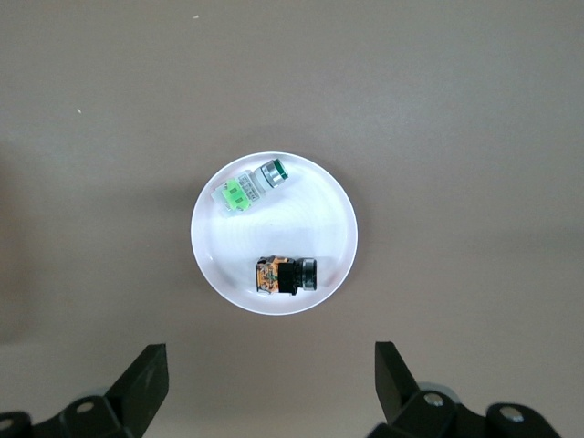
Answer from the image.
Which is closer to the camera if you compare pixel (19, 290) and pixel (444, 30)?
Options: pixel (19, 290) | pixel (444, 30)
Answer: pixel (444, 30)
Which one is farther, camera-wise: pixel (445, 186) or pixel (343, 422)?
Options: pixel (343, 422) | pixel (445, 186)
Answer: pixel (343, 422)
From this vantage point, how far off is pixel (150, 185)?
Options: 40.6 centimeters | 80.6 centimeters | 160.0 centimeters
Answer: 40.6 centimeters
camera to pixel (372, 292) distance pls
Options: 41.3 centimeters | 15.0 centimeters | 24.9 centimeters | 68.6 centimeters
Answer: 41.3 centimeters
